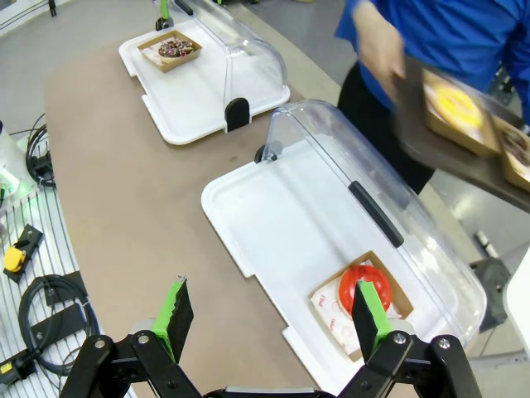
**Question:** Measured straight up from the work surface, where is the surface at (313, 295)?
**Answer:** approximately 17 mm

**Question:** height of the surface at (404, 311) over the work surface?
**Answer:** approximately 25 mm

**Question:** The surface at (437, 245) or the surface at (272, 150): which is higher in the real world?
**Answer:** the surface at (437, 245)

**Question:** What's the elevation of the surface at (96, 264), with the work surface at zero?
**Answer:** approximately 0 mm

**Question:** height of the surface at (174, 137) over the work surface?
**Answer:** approximately 25 mm

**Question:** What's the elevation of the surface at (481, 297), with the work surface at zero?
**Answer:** approximately 175 mm

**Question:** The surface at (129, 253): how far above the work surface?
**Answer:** approximately 0 mm

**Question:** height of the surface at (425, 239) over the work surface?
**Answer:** approximately 192 mm

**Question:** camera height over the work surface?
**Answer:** approximately 482 mm

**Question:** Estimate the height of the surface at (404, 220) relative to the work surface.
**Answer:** approximately 193 mm

